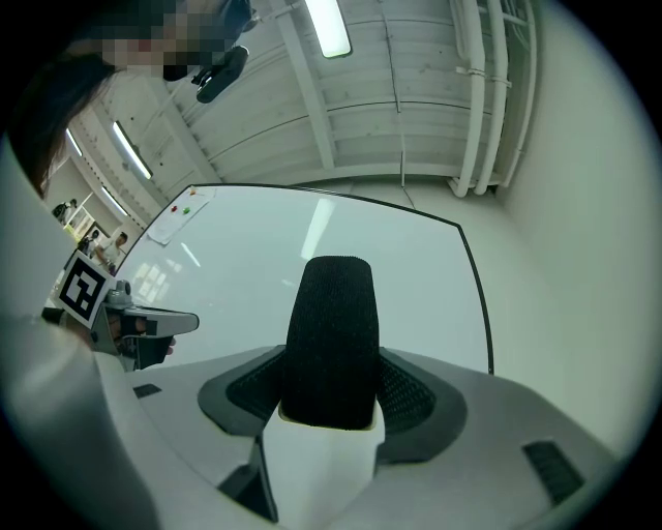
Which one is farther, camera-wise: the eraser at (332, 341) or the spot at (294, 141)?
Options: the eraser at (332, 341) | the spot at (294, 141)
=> the spot at (294, 141)
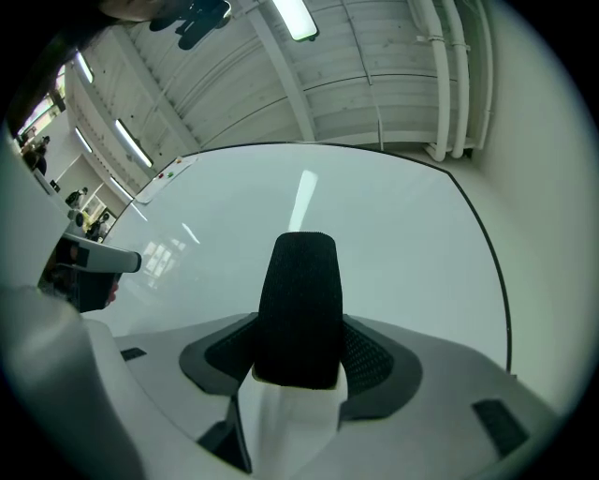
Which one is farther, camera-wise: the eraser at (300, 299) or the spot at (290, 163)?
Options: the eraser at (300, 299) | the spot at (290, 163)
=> the spot at (290, 163)
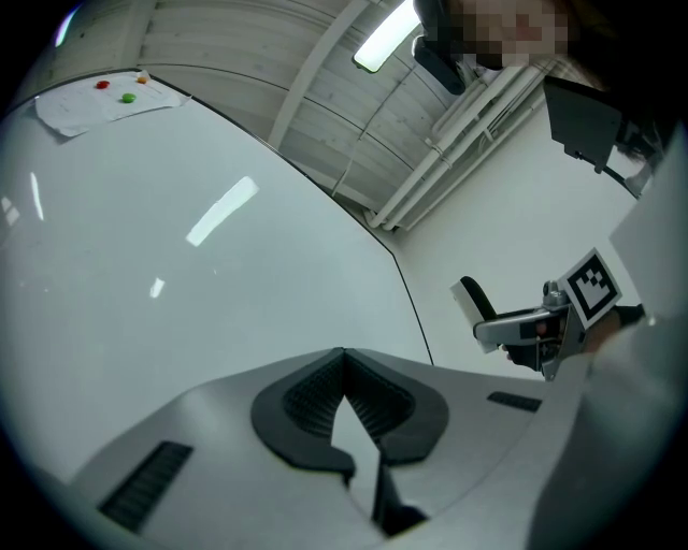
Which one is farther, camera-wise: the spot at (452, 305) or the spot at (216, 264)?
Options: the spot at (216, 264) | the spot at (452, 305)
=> the spot at (452, 305)
